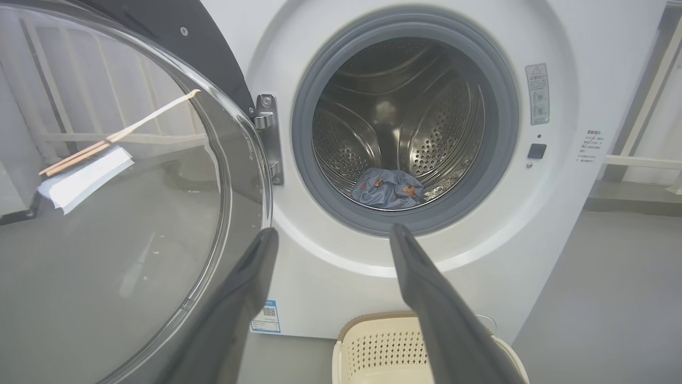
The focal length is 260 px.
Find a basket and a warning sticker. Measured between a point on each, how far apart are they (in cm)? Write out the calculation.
Basket: pixel (372, 347), depth ≈ 49.2 cm
Warning sticker: pixel (537, 93), depth ≈ 33.8 cm
Offset across the image ≈ 47.8 cm
Depth offset = 49.2 - 33.8 = 15.4 cm
Total distance = √(offset across the image² + depth offset²) = √(47.8² + 15.4²) = 50.2 cm
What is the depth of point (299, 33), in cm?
32.7
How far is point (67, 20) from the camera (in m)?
0.144
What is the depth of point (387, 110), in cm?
66.2
